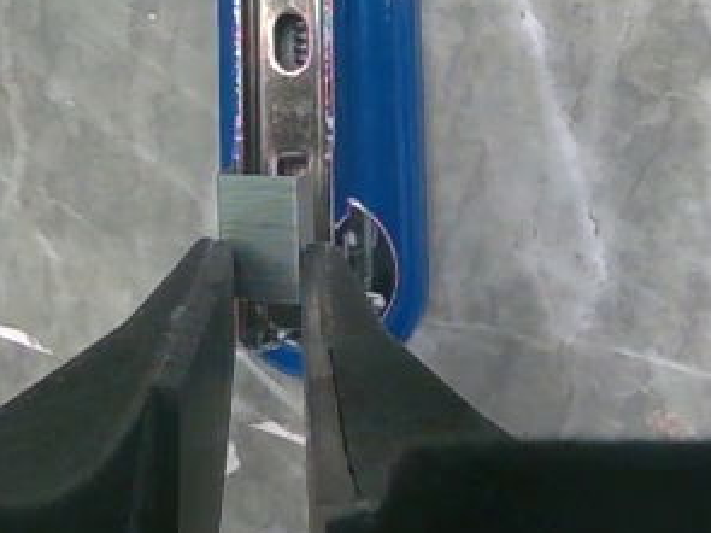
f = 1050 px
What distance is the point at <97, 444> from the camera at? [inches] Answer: 3.1 in.
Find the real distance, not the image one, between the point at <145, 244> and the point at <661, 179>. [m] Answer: About 0.095 m, straight-line.
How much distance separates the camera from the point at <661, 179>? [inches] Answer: Depth: 7.2 in.
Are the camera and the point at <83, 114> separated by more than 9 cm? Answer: yep
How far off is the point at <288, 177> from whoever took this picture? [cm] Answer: Around 14.8 cm.
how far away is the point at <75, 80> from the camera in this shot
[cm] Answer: The camera is 19.6 cm from the point at <75, 80>.
